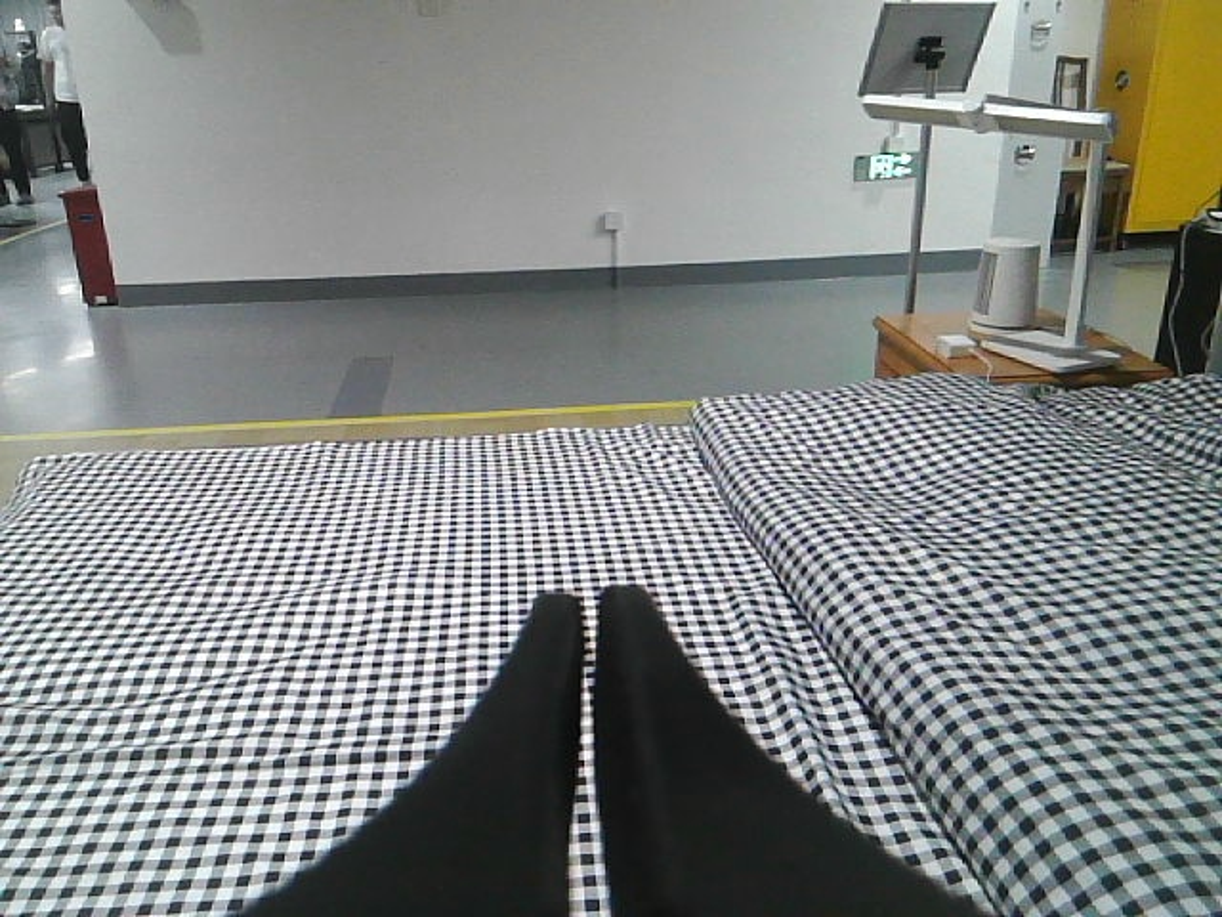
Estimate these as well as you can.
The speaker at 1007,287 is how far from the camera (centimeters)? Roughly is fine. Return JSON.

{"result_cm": 192}

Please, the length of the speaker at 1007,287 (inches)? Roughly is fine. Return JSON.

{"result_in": 7}

